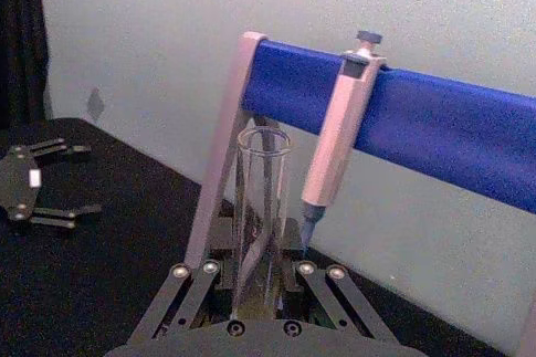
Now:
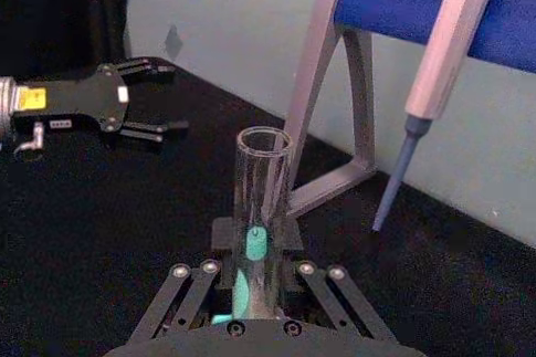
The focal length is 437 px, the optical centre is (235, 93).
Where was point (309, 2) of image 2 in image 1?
[226, 77]
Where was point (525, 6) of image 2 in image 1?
[396, 108]
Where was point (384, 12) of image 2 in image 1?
[285, 103]
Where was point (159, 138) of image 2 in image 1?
[71, 224]
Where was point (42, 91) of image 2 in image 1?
out of view
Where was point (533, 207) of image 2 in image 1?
[422, 273]
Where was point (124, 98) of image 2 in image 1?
[36, 182]
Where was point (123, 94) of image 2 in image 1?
[35, 178]
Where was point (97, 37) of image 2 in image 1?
[15, 97]
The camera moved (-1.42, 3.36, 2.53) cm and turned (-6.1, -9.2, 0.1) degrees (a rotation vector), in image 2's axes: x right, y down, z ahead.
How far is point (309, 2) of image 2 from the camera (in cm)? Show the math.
Match in image 1: (226, 77)
Lens distortion: small
Corrected for the turn = (226, 77) rotated by (6.1, 9.2, -0.1) degrees = (297, 30)
Disparity in y = 30 − 2 = 28 px
Pixels from centre = 30 − 93 = -63 px
Depth = (focal length × move down − pixels from centre × move ahead) / disparity = (437 × 3.36 − (-63) × 2.53) / 28 = (1468.32 − (-159.39)) / 28 = 1627.71 / 28 = 58.1 cm
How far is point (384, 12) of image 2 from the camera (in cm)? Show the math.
Match in image 1: (285, 103)
Lens distortion: small
Corrected for the turn = (285, 103) rotated by (6.1, 9.2, -0.1) degrees = (358, 56)
Disparity in y = 56 − 12 = 44 px
Pixels from centre = 56 − 93 = -37 px
Depth = (focal length × move down − pixels from centre × move ahead) / disparity = (437 × 3.36 − (-37) × 2.53) / 44 = (1468.32 − (-93.61)) / 44 = 1561.93 / 44 = 35.5 cm
